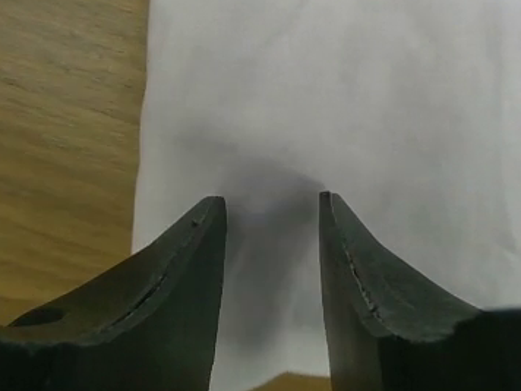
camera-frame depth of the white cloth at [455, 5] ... 6 inches
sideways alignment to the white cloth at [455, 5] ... right by 2 inches
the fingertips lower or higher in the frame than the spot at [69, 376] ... higher
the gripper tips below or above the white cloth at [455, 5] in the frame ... below
